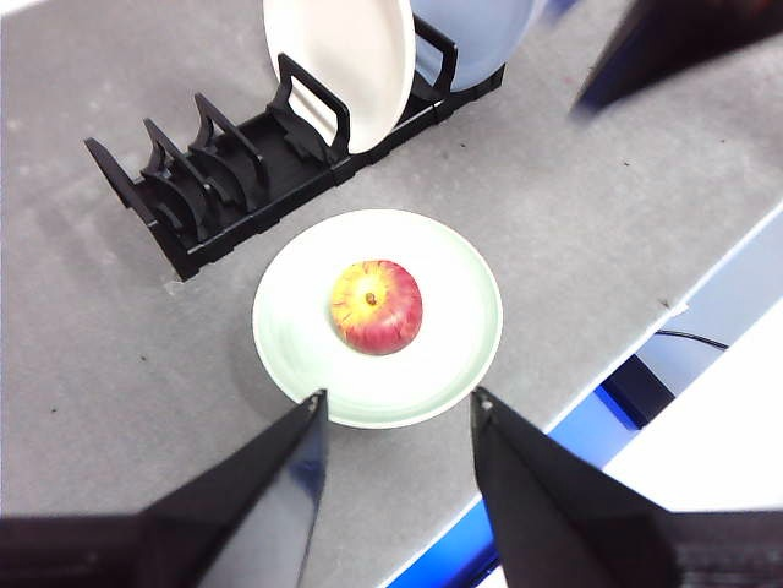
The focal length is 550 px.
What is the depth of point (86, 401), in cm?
43.6
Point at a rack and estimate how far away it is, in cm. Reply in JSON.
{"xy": [211, 196], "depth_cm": 45.5}
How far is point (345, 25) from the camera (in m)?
0.501
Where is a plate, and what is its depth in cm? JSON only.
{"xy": [400, 388], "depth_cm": 43.6}
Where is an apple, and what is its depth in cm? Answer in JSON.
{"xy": [376, 297], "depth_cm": 41.3}
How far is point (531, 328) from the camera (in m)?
0.471
